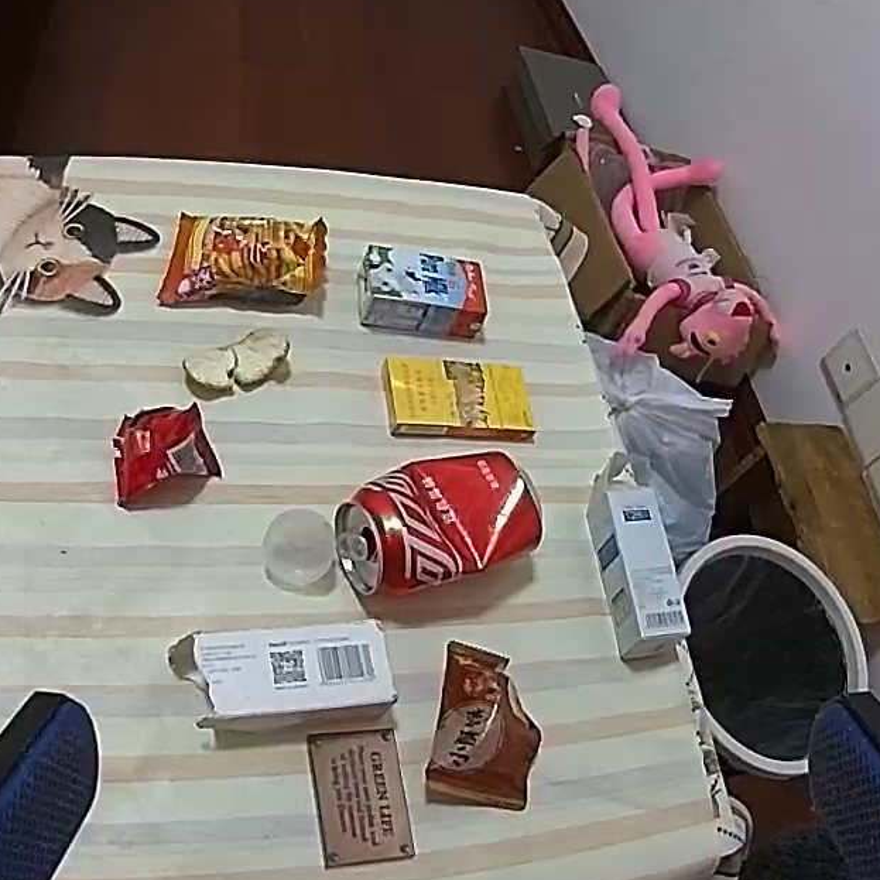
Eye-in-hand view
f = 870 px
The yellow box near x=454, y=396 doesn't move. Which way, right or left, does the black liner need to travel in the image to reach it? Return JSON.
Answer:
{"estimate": "left"}
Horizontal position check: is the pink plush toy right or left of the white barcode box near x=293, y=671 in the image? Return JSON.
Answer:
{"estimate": "right"}
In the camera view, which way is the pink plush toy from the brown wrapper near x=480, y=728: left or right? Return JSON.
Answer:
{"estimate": "right"}
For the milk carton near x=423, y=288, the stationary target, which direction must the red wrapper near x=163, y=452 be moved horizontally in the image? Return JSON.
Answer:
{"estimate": "right"}
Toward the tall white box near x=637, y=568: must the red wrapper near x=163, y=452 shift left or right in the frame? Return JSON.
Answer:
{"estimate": "right"}
